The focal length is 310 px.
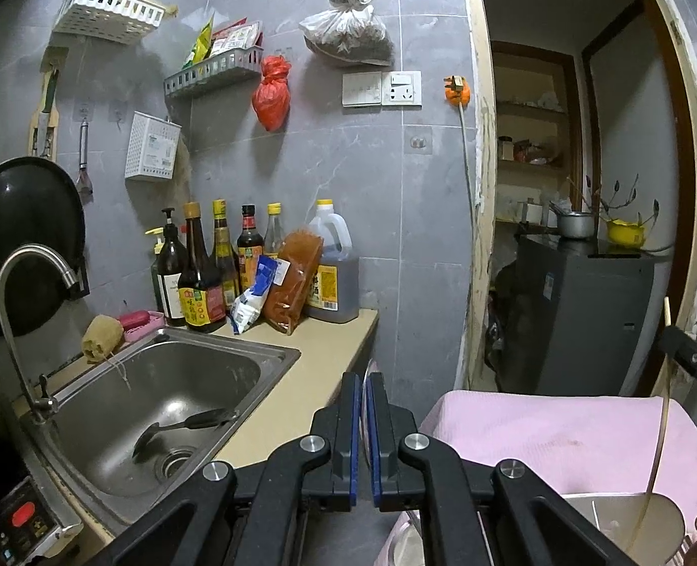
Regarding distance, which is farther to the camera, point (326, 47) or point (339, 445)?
point (326, 47)

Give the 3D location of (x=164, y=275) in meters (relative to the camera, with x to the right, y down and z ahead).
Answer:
(-0.406, -0.022, 0.599)

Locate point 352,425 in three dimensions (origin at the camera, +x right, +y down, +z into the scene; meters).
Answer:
(0.001, 0.042, 0.086)

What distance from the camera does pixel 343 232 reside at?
2.050 feet

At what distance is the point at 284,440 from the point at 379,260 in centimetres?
46.0

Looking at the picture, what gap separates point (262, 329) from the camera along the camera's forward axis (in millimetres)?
620

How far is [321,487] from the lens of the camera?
0.062m

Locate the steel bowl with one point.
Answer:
(617,531)

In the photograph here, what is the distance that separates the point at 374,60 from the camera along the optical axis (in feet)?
1.769

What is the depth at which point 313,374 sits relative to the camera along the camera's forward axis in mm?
468

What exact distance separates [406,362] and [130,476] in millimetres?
672

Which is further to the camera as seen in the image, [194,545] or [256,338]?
[256,338]

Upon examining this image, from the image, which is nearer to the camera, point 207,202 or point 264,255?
point 264,255

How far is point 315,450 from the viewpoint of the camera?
0.233ft

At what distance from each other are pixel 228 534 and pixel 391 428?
0.055 meters

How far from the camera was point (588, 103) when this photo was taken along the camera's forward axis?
122.7 cm

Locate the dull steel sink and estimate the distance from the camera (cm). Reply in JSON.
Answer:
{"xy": [274, 354], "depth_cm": 52.5}

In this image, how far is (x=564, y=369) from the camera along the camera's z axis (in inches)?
38.12

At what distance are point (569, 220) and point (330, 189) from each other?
111.1cm

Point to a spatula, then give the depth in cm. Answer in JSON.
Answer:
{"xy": [202, 419], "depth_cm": 36.5}
